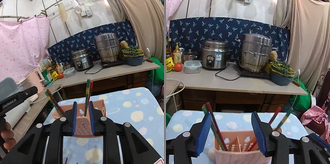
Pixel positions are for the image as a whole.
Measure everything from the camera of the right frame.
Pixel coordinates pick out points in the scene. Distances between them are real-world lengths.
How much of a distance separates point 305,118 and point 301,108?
0.125 metres

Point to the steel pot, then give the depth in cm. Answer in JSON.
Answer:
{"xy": [256, 51], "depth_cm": 80.7}

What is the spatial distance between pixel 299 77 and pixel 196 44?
1414 millimetres

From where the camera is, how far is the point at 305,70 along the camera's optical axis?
1297 mm

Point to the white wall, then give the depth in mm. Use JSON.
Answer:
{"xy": [230, 2], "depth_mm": 970}

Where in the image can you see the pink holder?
(240, 151)

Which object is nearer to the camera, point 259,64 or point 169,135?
point 169,135

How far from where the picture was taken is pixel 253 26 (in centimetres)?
106.0

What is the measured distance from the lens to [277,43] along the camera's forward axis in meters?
1.159

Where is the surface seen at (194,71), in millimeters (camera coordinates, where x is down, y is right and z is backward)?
(-92, -426, -757)

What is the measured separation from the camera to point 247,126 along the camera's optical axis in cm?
44.0

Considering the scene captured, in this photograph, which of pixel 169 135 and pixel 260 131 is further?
pixel 169 135

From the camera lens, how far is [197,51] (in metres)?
1.065

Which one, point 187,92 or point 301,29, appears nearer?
point 187,92

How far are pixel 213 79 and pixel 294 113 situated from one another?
0.951 m

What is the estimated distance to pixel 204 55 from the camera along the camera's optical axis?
82.9 centimetres

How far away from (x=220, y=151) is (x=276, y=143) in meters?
0.165

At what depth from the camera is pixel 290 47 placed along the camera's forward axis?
113.8 cm

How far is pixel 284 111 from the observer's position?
1120mm

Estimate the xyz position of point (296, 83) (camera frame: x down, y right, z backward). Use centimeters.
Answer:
(0.7, 50.1, -99.9)
